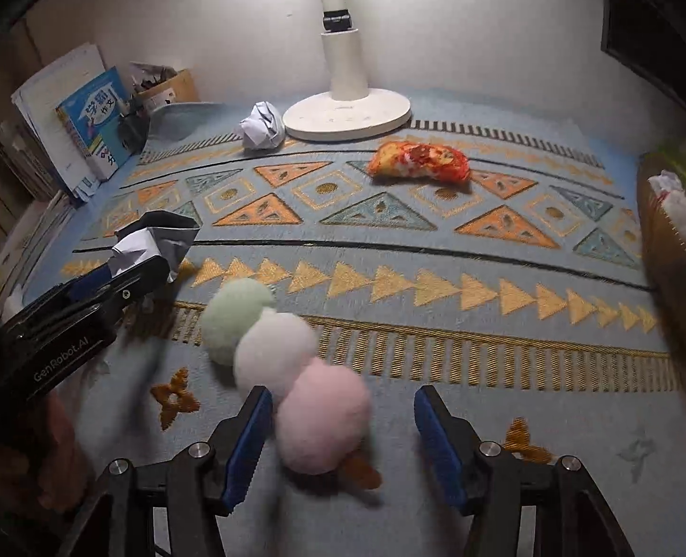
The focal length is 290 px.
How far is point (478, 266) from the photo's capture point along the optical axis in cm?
17.5

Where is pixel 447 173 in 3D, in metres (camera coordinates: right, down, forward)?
(0.083, -0.086, 0.214)

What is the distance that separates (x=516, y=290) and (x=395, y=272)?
8.0 centimetres

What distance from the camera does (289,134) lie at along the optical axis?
317mm

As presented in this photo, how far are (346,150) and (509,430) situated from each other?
0.893 ft

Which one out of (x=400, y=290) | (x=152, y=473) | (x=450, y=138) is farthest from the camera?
(x=450, y=138)

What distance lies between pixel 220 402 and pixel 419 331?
0.120 meters

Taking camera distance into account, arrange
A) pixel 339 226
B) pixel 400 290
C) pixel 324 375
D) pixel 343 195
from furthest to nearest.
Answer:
pixel 343 195
pixel 339 226
pixel 400 290
pixel 324 375

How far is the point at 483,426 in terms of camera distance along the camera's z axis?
0.391ft

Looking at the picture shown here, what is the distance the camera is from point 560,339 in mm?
137

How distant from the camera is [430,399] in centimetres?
9.9

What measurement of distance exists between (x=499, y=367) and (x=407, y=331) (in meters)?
0.056

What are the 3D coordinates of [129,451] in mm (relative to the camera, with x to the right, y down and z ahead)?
(-142, 108, 128)

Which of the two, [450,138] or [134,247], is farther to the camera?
[450,138]

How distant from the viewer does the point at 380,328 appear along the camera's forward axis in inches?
6.28

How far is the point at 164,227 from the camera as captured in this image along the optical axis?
0.549 feet

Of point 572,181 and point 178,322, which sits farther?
point 572,181

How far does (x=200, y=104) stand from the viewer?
1.229 feet

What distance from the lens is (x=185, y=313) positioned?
7.32 inches

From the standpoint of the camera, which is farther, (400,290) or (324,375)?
(400,290)

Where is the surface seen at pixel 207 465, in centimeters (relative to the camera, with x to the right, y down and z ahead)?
(-3.8, 5.1, 6.3)

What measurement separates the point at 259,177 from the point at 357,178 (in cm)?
9.8

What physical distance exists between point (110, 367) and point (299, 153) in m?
0.268
